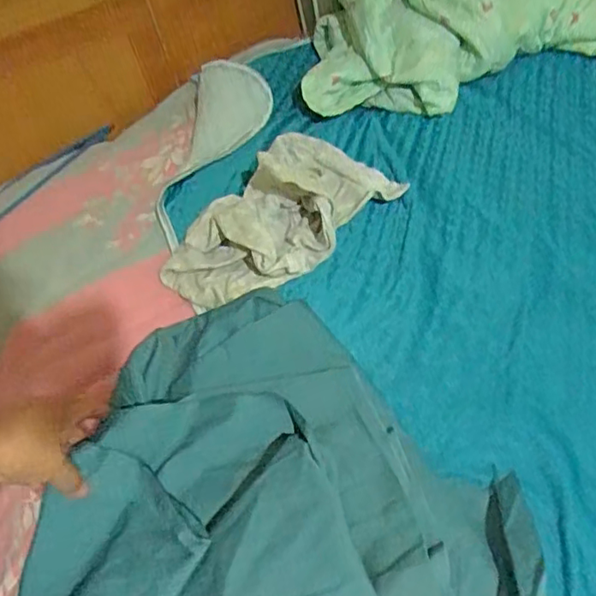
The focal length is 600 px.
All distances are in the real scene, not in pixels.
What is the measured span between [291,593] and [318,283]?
1.088ft

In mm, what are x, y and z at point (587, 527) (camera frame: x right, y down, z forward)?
(237, 187, 489)

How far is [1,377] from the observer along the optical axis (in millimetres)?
680

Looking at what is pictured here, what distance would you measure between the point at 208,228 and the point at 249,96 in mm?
321

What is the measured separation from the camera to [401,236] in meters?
0.720

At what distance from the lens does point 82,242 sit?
0.807 metres

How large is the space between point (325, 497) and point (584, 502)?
22.0cm

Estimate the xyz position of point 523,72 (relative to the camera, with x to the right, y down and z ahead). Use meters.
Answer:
(0.347, -0.347, 0.920)

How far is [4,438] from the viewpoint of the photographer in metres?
0.453

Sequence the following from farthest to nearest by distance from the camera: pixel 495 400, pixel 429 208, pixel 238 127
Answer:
pixel 238 127 → pixel 429 208 → pixel 495 400

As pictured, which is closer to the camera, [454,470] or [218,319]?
[454,470]

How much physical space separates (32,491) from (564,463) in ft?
1.703

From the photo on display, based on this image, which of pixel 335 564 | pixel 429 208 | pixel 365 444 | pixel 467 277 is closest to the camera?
pixel 335 564

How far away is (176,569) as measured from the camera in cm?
47.6

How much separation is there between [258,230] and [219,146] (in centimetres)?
30.9

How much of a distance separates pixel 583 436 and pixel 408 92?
0.576 m

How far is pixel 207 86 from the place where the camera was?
95.8 centimetres

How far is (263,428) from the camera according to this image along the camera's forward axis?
557 millimetres

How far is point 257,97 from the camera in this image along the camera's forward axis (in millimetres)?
909

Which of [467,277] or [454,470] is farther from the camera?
[467,277]

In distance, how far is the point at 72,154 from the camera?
3.383 ft

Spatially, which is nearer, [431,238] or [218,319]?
[218,319]

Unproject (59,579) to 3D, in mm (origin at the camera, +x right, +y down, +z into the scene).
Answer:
(-199, 235, 499)
